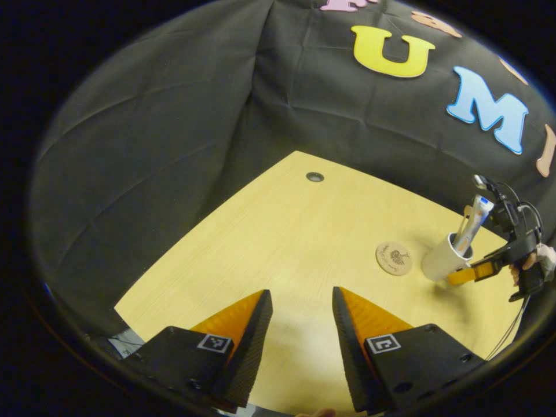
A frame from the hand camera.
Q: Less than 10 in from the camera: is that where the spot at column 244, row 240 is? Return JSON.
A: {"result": false}
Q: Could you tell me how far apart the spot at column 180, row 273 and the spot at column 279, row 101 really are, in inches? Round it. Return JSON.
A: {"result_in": 36}
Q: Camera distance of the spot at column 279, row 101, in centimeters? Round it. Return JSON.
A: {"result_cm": 78}
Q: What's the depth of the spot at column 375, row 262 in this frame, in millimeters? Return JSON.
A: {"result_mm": 319}
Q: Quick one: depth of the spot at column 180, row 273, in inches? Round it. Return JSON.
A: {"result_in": 11}
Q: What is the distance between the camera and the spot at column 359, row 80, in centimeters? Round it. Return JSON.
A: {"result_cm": 54}
